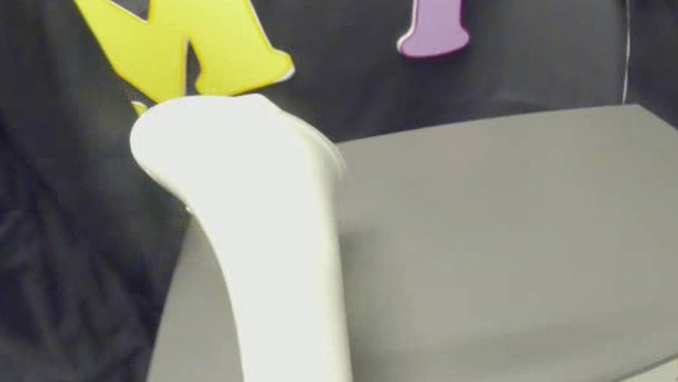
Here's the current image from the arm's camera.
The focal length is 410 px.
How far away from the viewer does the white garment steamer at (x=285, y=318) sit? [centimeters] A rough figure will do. Maybe 12 centimeters.
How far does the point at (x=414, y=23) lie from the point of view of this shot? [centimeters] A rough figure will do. Somewhere near 64 centimeters.
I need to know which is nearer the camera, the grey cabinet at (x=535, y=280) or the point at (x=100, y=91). The grey cabinet at (x=535, y=280) is in front.
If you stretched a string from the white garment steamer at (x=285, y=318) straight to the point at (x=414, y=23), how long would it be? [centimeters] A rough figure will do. Estimated: 66 centimeters.
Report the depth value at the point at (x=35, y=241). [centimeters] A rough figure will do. About 21 centimeters from the camera.
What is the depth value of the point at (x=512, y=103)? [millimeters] 736 millimeters.
